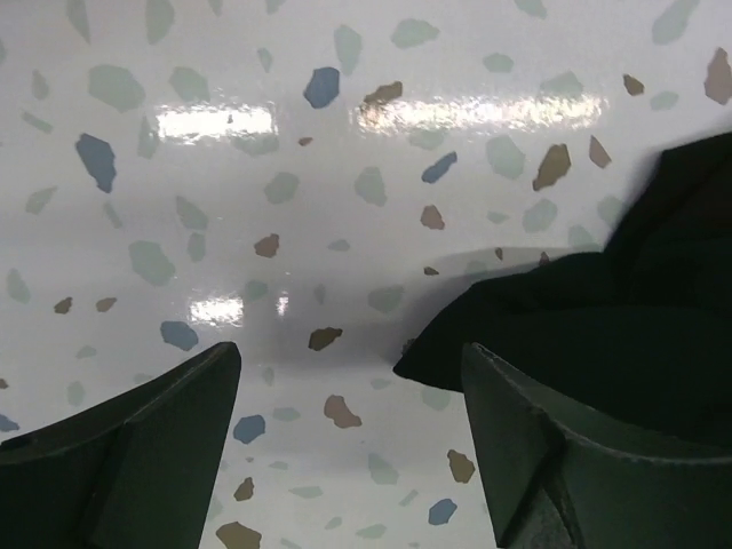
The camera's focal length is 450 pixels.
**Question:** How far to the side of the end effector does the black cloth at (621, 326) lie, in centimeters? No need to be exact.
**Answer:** 11 centimetres to the right to line up with the black cloth.

